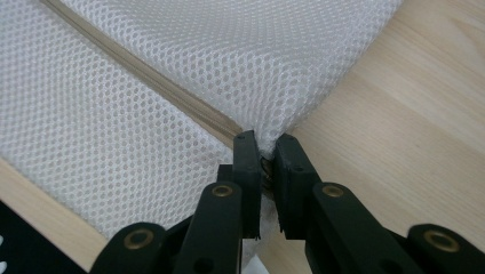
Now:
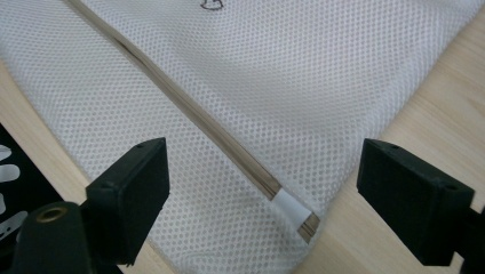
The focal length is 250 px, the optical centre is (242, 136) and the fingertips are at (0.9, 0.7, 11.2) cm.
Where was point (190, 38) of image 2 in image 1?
out of view
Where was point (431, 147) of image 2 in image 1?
[411, 80]
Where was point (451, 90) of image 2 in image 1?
[432, 10]
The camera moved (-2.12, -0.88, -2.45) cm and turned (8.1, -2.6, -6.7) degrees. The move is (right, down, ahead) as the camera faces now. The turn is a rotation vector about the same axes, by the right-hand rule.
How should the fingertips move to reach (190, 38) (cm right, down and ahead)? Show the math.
In image 1: out of view, so can't triangulate
Depth by eye ≈ 21.4 cm
Right of the camera = (x - centre x) · depth / focal length = (190 - 242) · 21.4 / 250 = -4.5 cm
Down from the camera = (y - centre y) · depth / focal length = (38 - 136) · 21.4 / 250 = -8.4 cm
From the fingertips = (right, down, depth) - fingertips = (-4.5, -8.4, 21.4) - (0.9, 0.7, 11.2) = (-5.4, -9.1, 10.2) cm
Is that point where the fingertips would close? no
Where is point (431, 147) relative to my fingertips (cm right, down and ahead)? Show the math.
In image 1: (411, 80)
Lens distortion: small, but there's too little parallax to triangulate reliably
Depth by eye ≈ 17.9 cm
Right of the camera ≈ 13.8 cm
Down from the camera ≈ 0.8 cm
From the fingertips = (right, down, depth) - fingertips = (13.8, 0.8, 17.9) - (0.9, 0.7, 11.2) = (12.9, 0.1, 6.7) cm
Is that point where the fingertips would close? no
